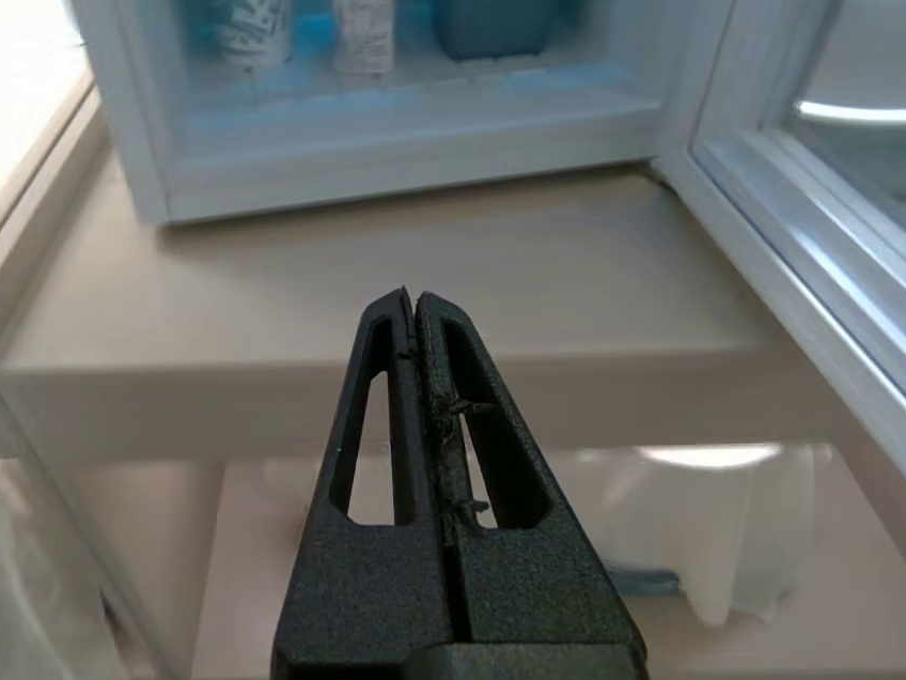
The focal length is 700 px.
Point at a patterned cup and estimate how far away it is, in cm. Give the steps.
Pixel: (247, 13)
Opposite edges: (216, 18), (287, 18)
Apparent span = 287 − 216 = 71 px
Actual span ≈ 5.1 cm
Distance from the camera = focal length × actual span ÷ apparent span = 700 × 5.1 ÷ 71 = 50.3 cm
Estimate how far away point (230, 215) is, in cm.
45.7
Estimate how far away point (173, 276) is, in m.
0.433
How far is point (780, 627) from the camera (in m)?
0.749
